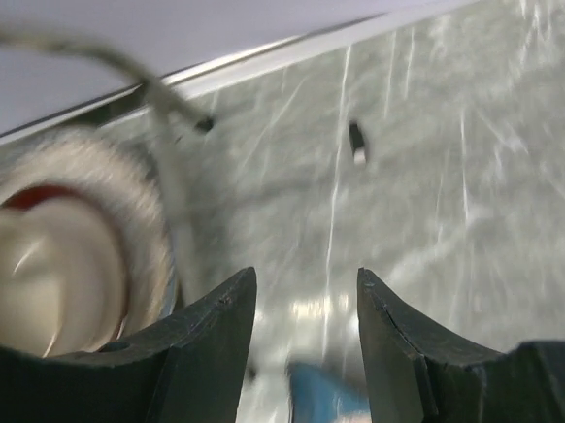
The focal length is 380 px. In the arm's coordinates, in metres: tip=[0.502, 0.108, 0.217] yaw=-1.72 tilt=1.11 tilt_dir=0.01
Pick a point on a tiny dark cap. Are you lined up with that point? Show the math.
Tiny dark cap: at (357, 142)
Going straight down, the gripper lands at: (382, 296)
Gap right in the picture ≈ -0.018 m
Gap up in the picture ≈ 0.143 m
Picture right, in the arm's axes = (cos(yaw), sin(yaw)) = (cos(-1.72), sin(-1.72)) = (-0.149, -0.989)
Picture up, in the arm's axes = (-sin(yaw), cos(yaw)) = (0.989, -0.149)
Move = gap right * picture right + gap up * picture up = -0.018 * (-0.149, -0.989) + 0.143 * (0.989, -0.149) = (0.144, -0.004) m
Goal = tip + move = (0.502, 0.108) + (0.144, -0.004) = (0.646, 0.104) m
Length of the move = sqrt(0.144^2 + (-0.004)^2) = 0.144 m
Lined up (within 0.02 m)? 0.144 >= 0.02, so no
